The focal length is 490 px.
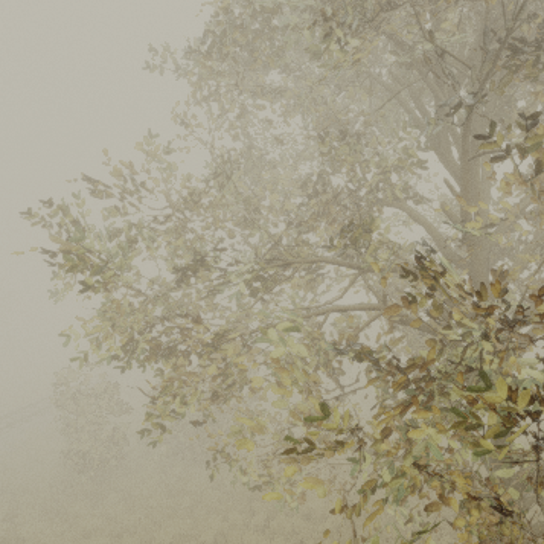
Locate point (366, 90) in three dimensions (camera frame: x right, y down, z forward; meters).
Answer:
(1.61, -3.01, 7.79)

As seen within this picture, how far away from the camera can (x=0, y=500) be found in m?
18.0

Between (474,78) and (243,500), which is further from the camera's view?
(243,500)

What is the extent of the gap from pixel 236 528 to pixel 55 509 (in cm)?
735

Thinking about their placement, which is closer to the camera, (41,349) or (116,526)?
(116,526)

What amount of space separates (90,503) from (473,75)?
17.5 meters

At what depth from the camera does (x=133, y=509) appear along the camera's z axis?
15.8 meters

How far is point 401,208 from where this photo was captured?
8152mm

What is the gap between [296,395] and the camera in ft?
87.3

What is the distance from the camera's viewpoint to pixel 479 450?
335cm

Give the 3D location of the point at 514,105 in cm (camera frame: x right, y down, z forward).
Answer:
(419, -287, 768)

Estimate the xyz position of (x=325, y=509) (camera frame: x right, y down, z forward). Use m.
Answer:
(1.60, 6.49, 13.57)

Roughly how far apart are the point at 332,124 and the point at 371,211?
3.05 m

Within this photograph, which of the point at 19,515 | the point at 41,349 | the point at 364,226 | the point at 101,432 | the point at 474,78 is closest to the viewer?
the point at 474,78

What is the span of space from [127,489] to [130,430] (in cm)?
745

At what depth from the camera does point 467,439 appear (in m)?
3.44

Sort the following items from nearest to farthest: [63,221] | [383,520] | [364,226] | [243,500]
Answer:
[364,226], [63,221], [383,520], [243,500]

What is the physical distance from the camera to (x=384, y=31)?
6.89 meters

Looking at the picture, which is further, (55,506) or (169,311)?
(55,506)

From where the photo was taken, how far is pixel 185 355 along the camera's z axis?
7.69 meters
